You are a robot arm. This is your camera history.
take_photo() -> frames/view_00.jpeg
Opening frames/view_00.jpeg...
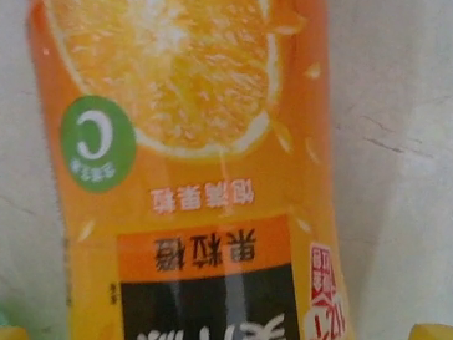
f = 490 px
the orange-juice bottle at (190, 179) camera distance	0.08 m
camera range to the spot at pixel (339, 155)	0.13 m
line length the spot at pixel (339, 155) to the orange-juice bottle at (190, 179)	0.06 m
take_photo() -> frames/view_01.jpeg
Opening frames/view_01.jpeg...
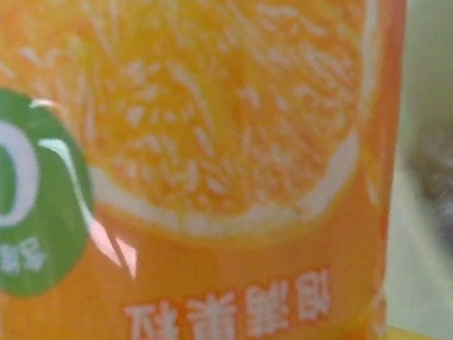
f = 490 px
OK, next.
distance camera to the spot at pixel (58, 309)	0.05 m
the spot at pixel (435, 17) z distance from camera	0.22 m
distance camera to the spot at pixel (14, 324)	0.05 m
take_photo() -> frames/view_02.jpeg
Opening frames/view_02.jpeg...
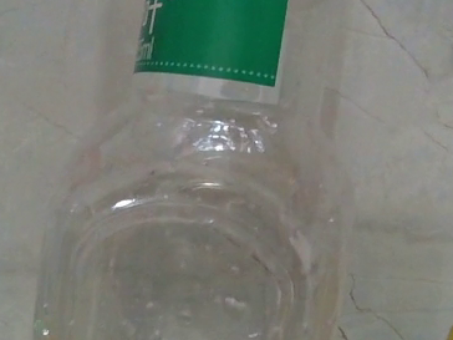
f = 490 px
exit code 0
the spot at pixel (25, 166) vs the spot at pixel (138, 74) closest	the spot at pixel (138, 74)
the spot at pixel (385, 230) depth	0.13 m
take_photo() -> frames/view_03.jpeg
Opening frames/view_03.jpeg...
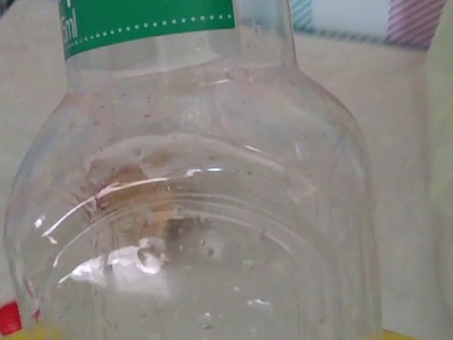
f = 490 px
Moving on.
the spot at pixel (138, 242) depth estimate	0.07 m
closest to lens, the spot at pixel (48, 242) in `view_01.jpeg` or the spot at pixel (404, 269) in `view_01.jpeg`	the spot at pixel (48, 242) in `view_01.jpeg`
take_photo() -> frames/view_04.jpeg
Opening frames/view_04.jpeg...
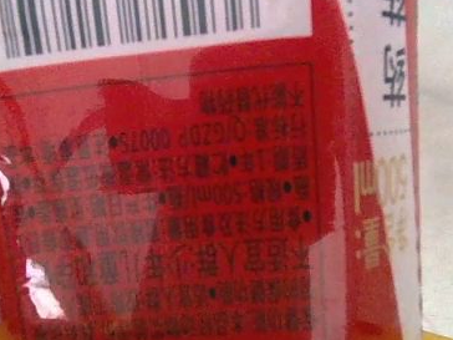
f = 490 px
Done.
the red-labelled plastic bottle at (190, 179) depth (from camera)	0.06 m
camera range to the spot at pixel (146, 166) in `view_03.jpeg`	0.07 m
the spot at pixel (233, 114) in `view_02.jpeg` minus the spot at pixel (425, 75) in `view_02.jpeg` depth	-0.04 m
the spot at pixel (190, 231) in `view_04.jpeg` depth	0.06 m
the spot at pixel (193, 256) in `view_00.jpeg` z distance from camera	0.08 m
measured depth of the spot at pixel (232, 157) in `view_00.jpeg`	0.08 m
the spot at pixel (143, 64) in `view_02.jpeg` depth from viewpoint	0.10 m
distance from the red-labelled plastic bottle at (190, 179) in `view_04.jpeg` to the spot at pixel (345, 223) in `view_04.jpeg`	0.02 m
